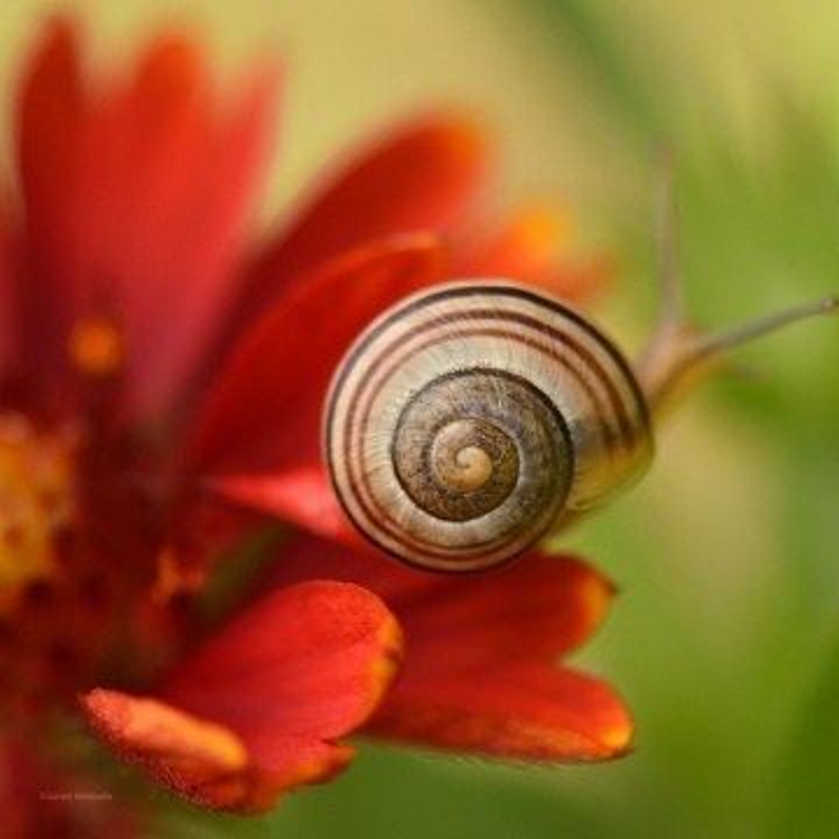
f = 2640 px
Which one is farther, camera-wise: the red petal at 138,206 or the orange petal at 483,653? Tell me briefly.
=> The red petal.
Which one is farther, camera-wise: the point at 462,152 or the point at 485,537? Tell me briefly.
=> The point at 462,152.
Which one is farther, camera-wise: the point at 525,322 or the point at 15,297? Tell me briefly.
=> The point at 15,297.
From where this photo was taken, how far away is the snail shell, in meters? Tell me briefly.
=> Roughly 0.142 m.
